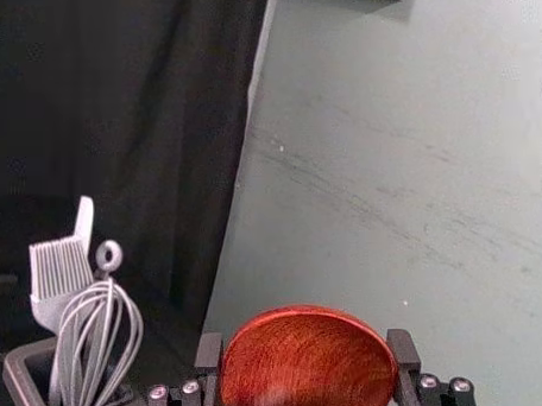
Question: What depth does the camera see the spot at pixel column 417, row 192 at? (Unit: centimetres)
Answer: It's about 70.9 cm away.

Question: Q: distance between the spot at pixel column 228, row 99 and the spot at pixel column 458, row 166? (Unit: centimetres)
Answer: About 43.1 cm.

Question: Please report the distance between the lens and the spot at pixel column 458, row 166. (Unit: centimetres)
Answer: The depth is 66.4 cm.

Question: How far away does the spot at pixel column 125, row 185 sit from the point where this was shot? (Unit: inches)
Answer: Its depth is about 35.5 in.

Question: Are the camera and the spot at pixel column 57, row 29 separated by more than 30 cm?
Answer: yes

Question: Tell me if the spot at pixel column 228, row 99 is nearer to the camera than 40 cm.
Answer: no

